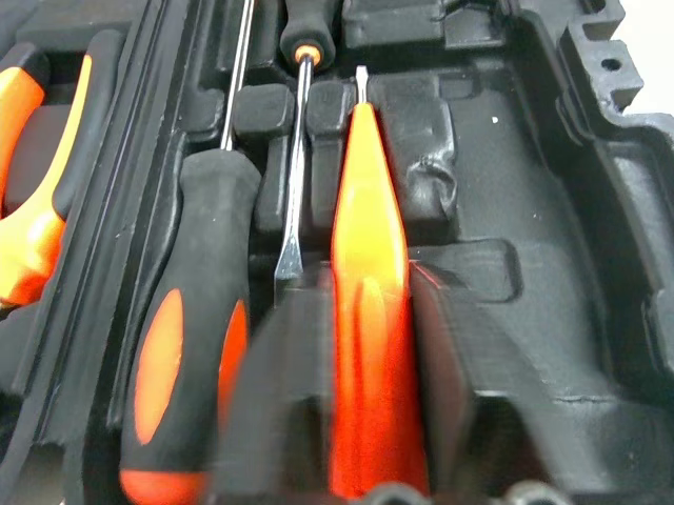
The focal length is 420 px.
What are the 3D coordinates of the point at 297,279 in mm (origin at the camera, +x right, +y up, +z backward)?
(-8, -5, -91)

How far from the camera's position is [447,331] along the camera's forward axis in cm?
7.0

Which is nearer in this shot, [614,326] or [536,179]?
[614,326]

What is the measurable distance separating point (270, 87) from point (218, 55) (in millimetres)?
36

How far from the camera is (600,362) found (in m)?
0.102

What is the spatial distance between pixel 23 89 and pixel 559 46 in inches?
7.06

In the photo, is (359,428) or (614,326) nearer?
(359,428)

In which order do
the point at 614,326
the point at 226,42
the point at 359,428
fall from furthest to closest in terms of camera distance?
the point at 226,42
the point at 614,326
the point at 359,428

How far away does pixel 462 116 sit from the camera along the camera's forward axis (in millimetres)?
138

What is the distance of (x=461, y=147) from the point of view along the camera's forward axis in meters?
0.134

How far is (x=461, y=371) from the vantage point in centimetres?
6.2

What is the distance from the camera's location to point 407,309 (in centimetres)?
8.9

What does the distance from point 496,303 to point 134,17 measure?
6.25 inches

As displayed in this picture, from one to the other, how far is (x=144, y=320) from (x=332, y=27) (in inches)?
4.47

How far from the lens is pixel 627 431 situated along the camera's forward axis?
0.095m

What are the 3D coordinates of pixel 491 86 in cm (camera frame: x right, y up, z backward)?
(5.3, 5.8, -14.1)

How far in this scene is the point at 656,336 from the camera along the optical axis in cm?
8.9

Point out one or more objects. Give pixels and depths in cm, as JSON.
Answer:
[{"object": "black-and-orange handle", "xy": [179, 347], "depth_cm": 9.0}, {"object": "slim orange screwdriver", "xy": [365, 243], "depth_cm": 9.6}]
